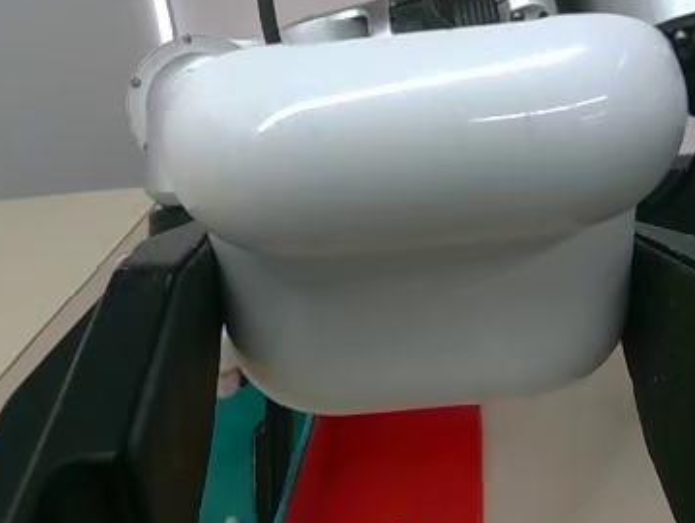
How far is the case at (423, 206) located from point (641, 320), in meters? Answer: That's roughly 0.036m.
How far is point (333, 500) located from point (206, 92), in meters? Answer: That's roughly 0.283m.
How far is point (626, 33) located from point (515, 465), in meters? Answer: That's roughly 0.286m.
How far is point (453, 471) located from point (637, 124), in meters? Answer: That's roughly 0.284m.
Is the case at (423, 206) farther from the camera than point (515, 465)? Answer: no
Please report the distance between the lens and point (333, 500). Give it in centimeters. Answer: Depth: 33.3cm.
